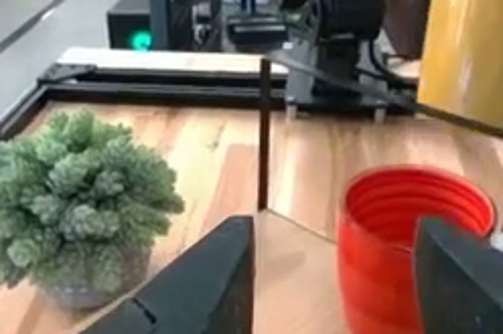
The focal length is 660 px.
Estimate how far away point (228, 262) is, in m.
0.085
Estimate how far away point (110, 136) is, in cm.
48.0
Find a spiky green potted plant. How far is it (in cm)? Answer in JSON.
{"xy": [69, 199], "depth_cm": 44.6}
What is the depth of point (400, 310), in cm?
35.6
